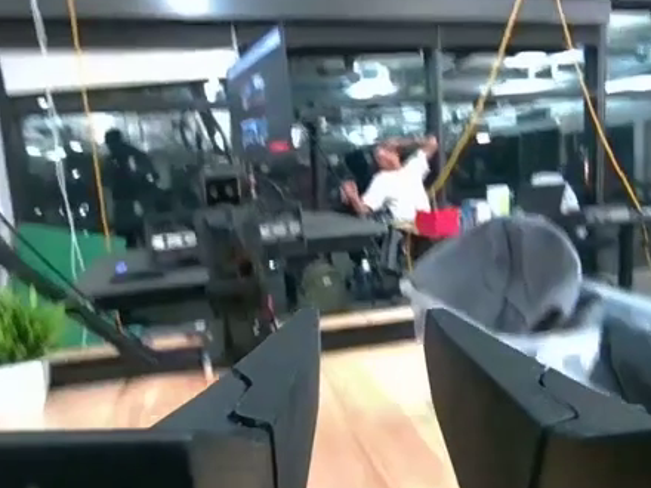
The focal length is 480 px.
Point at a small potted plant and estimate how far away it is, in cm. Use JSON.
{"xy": [18, 324], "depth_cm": 60.4}
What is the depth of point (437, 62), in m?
3.65
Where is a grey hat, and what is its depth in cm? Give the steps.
Position in the image: (500, 272)
Edge pixels: (413, 274), (580, 274)
Size in the image = 580 - 413 = 167 px
Actual size ~ 18.0 cm
Depth = focal length * actual size / size in the image = 480 * 18.0 / 167 = 51.7 cm
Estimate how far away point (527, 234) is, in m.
0.48
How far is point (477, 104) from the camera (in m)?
3.81
